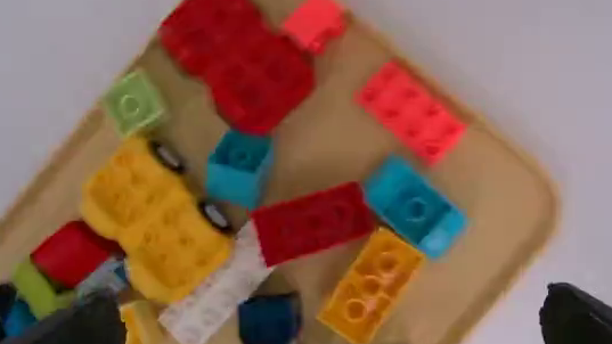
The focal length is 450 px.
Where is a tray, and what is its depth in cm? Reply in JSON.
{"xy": [504, 180], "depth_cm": 27.5}
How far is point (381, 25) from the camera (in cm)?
29.0
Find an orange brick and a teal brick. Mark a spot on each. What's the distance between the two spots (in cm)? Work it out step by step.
Orange brick: pixel (373, 285), depth ≈ 25.6 cm
Teal brick: pixel (415, 204), depth ≈ 25.8 cm
Offset across the image ≈ 5.3 cm
Depth offset = 25.8 - 25.6 = 0.2 cm
Distance = √(offset across the image² + depth offset²) = √(5.3² + 0.2²) = 5.3 cm
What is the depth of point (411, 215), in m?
0.258
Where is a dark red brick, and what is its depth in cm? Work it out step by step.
Position in the image: (312, 226)
Edge pixels: (257, 239), (366, 205)
Size in the image = √((366 - 257)² + (239 - 205)²) = 114 px
Real size ≈ 6.4 cm
Distance from the camera = focal length · real size / size in the image = 450 · 6.4 / 114 = 25.3 cm
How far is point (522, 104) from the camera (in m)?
0.279
